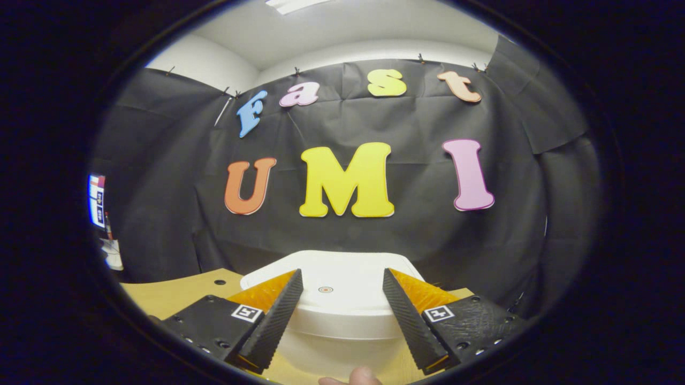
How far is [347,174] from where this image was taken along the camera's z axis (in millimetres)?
635

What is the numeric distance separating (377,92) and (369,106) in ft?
0.38

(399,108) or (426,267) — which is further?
(399,108)

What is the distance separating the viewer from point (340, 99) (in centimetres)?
71.0

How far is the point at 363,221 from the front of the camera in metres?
0.60

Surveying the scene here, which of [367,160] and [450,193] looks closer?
[450,193]

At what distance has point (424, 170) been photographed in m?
0.56

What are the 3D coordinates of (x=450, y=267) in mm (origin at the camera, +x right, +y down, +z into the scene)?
(388, 283, 494)

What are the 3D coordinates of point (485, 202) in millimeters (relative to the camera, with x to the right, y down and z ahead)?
(494, 12, 448)

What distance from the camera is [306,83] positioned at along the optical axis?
766 mm

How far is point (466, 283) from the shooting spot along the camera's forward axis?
0.47 meters

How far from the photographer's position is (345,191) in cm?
62.9

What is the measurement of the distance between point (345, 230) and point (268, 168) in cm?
47.7

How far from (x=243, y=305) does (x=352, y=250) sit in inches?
21.48

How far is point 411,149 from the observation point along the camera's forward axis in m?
0.59

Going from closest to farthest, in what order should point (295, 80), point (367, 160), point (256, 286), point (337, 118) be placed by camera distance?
point (256, 286)
point (367, 160)
point (337, 118)
point (295, 80)

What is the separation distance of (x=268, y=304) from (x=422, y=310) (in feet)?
0.31

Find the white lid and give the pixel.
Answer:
[342, 299]
